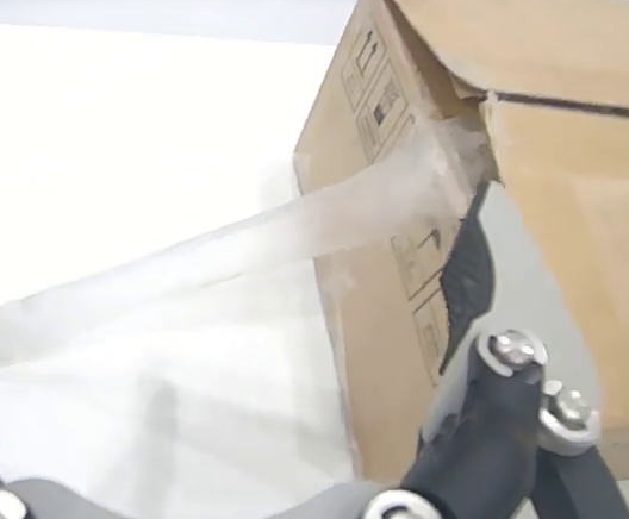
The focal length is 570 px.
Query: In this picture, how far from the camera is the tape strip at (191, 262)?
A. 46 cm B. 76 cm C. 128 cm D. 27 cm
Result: D
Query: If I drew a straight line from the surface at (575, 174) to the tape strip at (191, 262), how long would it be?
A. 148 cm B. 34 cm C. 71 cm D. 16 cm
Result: D
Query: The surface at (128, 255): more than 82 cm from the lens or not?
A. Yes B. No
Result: B
